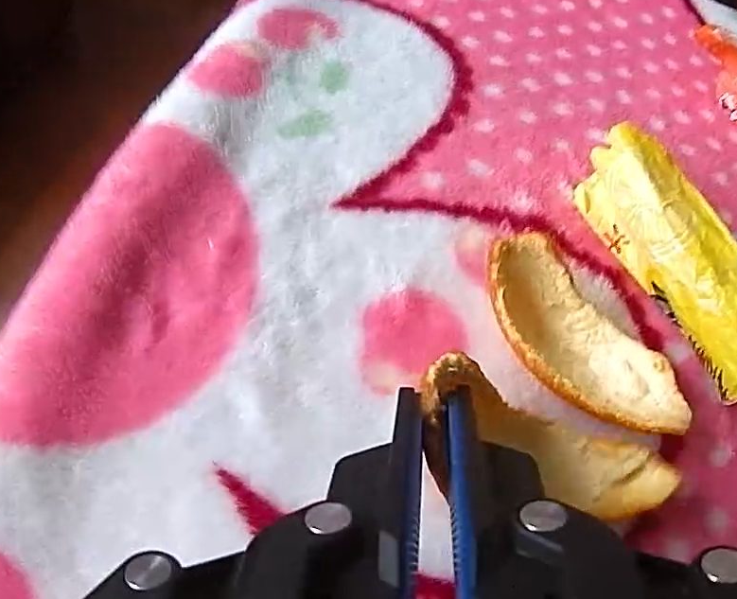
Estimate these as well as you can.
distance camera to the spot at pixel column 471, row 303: 16.0cm.
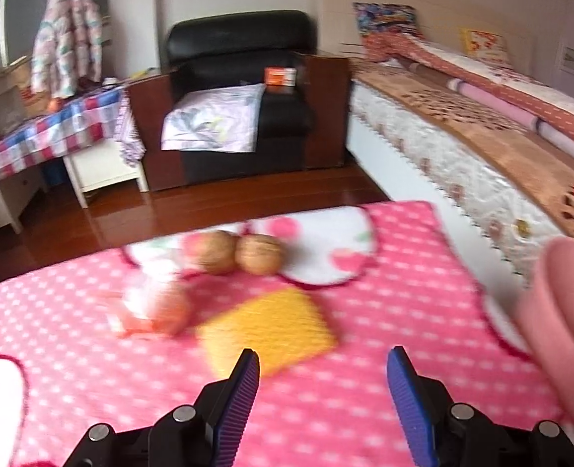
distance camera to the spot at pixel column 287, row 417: 16.0cm.
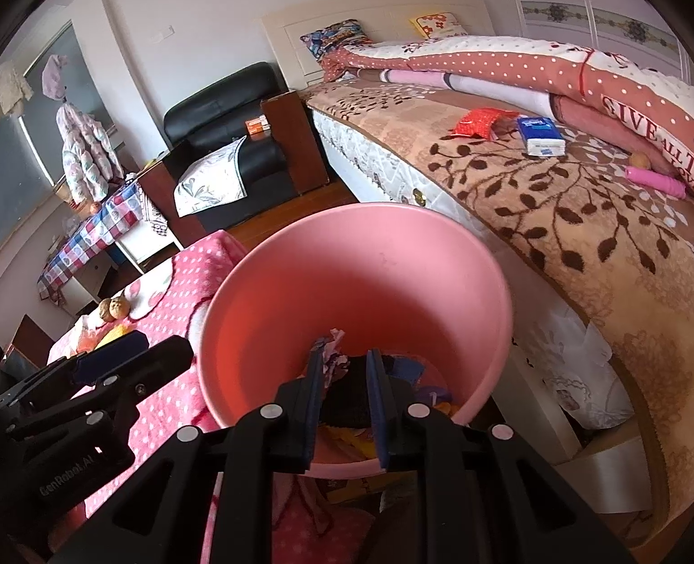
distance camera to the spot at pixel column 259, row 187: 128.1cm.
